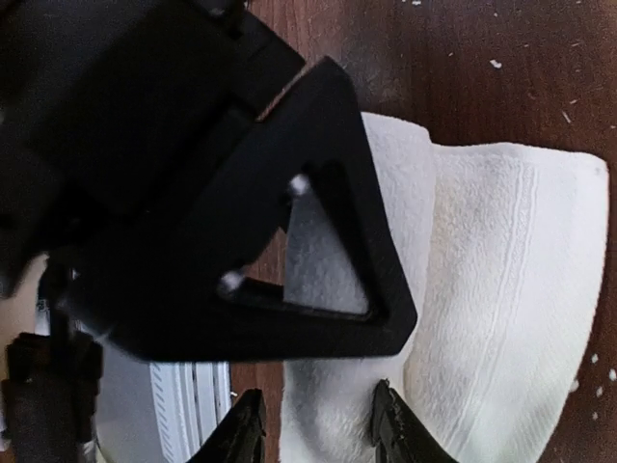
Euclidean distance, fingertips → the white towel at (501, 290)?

7.2 cm

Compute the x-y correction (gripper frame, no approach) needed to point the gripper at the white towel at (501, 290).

right by 6.4 cm; up by 2.7 cm

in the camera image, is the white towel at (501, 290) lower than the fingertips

no

